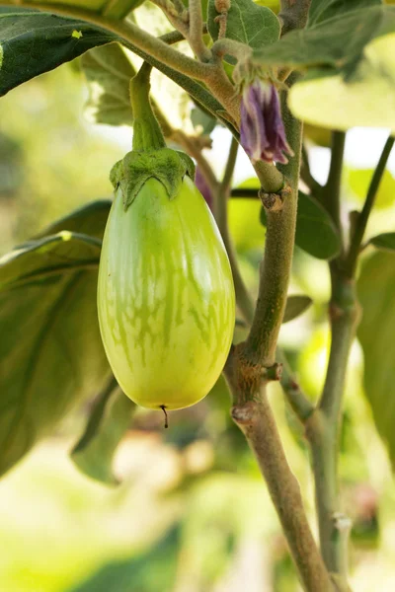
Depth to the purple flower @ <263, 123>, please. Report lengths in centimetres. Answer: Around 40.0 centimetres.
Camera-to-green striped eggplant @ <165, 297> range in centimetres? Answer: Around 43.3 centimetres.
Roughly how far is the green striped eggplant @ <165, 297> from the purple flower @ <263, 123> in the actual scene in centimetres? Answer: Around 8.0 centimetres.
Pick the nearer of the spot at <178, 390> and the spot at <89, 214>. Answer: The spot at <178, 390>.
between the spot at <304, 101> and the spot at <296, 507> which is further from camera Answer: The spot at <296, 507>.
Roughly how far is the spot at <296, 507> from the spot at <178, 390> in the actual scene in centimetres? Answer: Around 11.8 centimetres.
